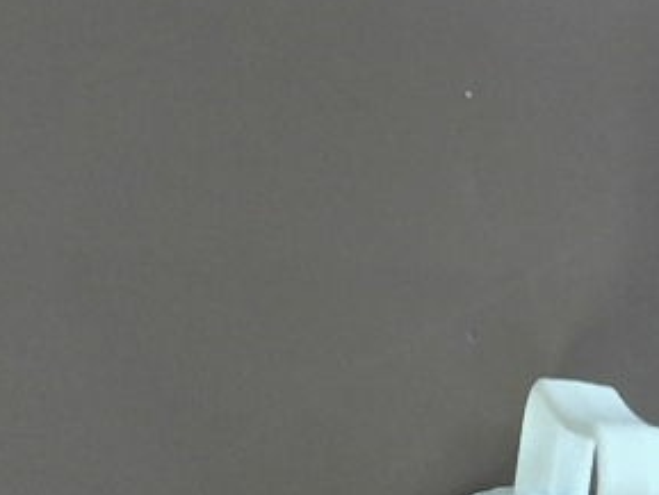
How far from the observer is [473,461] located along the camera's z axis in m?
0.29

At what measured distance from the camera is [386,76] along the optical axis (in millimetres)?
290

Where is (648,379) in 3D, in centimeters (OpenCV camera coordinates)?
(8.8, 3.7, 28.7)

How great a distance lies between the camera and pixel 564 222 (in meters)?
0.29

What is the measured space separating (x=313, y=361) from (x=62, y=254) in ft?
0.24

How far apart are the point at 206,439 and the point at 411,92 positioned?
0.11 meters

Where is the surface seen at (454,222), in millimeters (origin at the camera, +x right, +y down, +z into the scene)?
(34, -7, 288)

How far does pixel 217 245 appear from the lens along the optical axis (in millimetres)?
290

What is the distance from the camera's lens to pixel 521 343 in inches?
11.27

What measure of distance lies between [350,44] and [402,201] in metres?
0.04

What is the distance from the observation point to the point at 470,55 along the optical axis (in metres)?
0.29

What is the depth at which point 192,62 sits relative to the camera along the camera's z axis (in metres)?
0.29

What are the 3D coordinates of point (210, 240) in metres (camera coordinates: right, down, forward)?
(-0.032, -0.002, 0.290)

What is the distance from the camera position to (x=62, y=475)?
28.5cm

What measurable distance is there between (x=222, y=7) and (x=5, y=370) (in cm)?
11.2

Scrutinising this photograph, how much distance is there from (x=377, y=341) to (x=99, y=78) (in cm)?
10.2

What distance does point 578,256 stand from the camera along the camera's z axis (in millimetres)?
287

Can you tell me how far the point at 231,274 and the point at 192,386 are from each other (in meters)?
0.03
